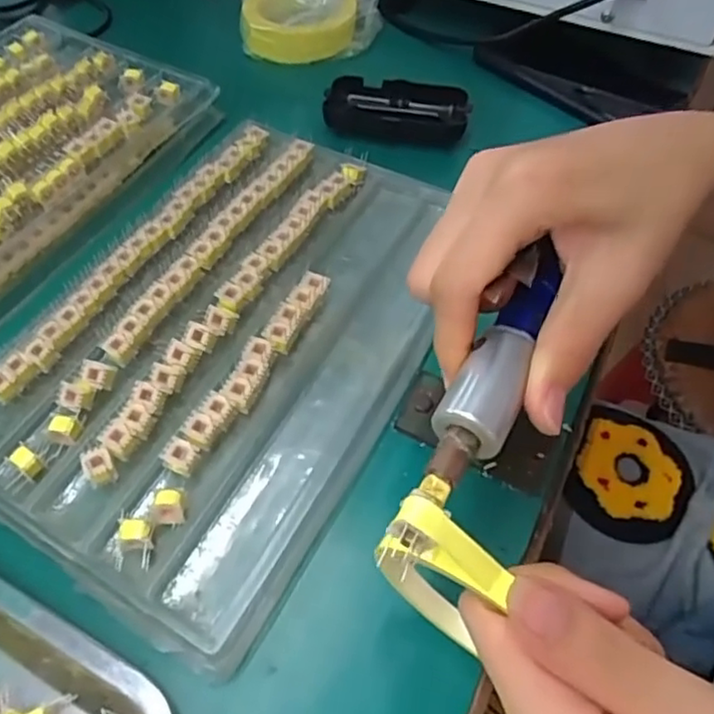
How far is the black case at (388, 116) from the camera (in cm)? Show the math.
Edge pixels: (323, 102), (468, 121)
Actual size ≈ 11.7 cm
Size in pixels = sqrt((468 - 323)^2 + (121 - 102)^2) = 146 px
Focal length ≈ 640 px
Distance = focal length * actual size / size in pixels = 640 * 11.7 / 146 = 51.3 cm
